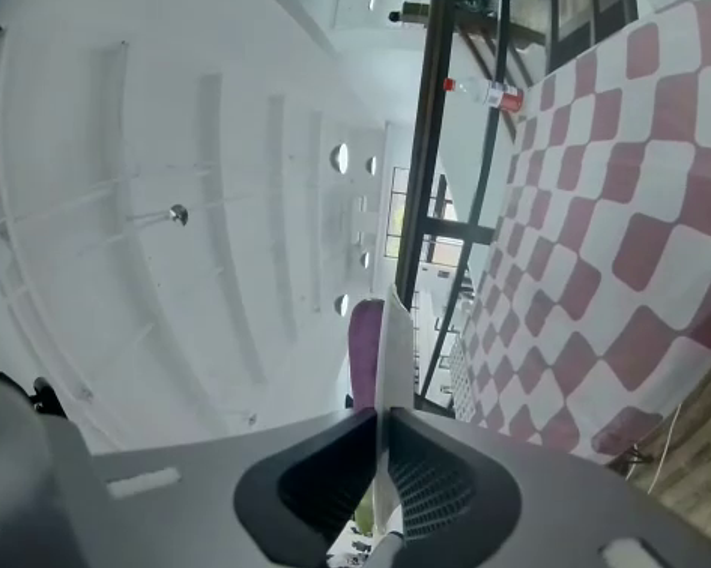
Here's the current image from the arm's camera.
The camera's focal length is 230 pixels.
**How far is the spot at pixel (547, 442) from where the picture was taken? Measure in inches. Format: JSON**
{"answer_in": 9.2}

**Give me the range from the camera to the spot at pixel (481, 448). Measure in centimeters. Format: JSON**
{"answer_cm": 5.9}

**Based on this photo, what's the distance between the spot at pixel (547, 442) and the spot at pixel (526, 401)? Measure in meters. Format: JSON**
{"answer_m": 0.100}

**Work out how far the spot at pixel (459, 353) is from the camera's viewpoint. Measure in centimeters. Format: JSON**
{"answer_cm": 81.7}

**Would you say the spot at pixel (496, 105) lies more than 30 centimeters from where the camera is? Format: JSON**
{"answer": true}

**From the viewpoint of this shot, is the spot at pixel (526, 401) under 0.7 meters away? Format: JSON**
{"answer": true}

